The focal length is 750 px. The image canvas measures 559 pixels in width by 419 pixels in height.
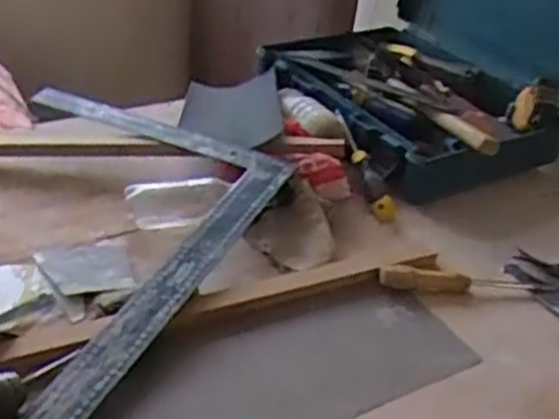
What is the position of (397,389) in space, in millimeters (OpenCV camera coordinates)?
(116, 177, 744)

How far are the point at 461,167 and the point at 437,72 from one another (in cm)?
24.1

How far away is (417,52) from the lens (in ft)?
4.213

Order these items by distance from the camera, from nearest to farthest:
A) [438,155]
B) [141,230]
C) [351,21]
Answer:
[141,230] < [438,155] < [351,21]

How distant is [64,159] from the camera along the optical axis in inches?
38.06

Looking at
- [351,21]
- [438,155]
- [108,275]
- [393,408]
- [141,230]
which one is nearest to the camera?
[393,408]

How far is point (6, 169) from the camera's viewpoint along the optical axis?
0.941 meters

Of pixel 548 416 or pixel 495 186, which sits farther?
pixel 495 186

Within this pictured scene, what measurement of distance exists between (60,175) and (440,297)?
0.496 meters

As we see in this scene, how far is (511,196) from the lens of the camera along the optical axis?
3.612 ft

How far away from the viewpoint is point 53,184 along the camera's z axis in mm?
949

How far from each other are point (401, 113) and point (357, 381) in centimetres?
48.0

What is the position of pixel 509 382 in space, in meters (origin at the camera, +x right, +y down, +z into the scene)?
(0.231, 0.174, 0.766)

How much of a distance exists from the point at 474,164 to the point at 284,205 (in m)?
0.295

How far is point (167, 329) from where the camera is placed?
29.13 inches

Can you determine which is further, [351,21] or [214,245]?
[351,21]

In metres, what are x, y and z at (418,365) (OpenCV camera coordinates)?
(0.142, 0.159, 0.771)

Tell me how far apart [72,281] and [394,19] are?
90.1 centimetres

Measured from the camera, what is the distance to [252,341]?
2.417ft

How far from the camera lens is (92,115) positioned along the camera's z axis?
1.024 metres

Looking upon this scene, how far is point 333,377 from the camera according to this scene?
73.6 centimetres

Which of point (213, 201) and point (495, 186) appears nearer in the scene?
point (213, 201)

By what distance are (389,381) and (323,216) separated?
224mm
